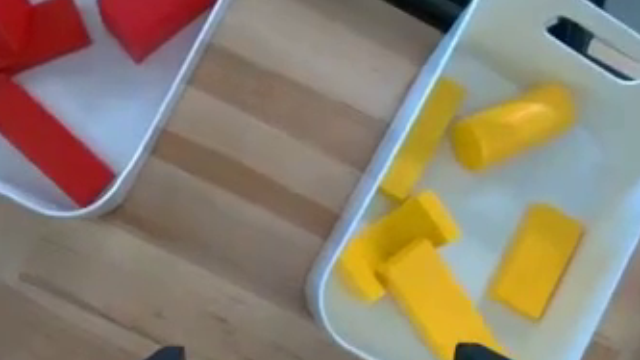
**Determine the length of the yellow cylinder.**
around 7.4cm

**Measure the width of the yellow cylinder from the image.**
around 2.8cm

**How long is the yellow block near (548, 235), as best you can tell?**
around 6.2cm

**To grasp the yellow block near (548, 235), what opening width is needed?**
around 3.5cm

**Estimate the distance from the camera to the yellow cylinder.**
around 34.5cm

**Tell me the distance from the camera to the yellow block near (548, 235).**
around 36.1cm

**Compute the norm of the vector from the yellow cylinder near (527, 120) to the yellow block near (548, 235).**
around 6.8cm

